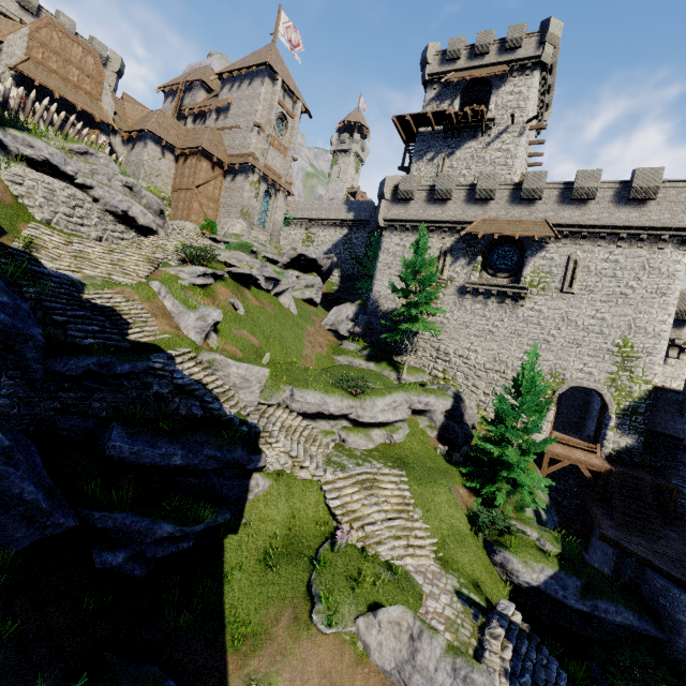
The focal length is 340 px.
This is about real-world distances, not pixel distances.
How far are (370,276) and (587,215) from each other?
24.9 metres

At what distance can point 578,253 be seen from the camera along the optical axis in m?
22.5

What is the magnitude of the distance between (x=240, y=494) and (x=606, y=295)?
78.8 feet

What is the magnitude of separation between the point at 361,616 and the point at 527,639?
19.0 ft

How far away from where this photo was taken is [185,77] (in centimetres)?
3706

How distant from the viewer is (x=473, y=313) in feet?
83.2

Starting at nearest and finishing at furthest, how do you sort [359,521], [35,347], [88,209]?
[35,347] → [359,521] → [88,209]

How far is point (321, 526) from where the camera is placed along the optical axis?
12.6 m

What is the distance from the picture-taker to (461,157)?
31688mm

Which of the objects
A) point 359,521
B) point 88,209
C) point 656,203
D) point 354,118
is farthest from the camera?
point 354,118

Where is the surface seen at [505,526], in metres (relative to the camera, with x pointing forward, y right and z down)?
(15.26, 7.22, 8.18)

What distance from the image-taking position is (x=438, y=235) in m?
26.8

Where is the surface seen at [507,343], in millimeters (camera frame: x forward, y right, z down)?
(24219, 11617, 38)

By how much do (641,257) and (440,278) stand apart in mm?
12125

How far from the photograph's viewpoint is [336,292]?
42062 mm

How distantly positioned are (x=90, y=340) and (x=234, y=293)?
36.9 ft

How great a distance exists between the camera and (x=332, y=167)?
74000 mm

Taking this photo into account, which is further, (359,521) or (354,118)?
(354,118)

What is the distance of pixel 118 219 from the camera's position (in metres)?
21.1

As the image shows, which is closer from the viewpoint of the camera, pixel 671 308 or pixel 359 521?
pixel 359 521

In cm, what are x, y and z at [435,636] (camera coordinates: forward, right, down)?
(844, 228, 721)

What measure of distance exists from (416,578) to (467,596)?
1738 millimetres

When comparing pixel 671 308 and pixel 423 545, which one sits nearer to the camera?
pixel 423 545
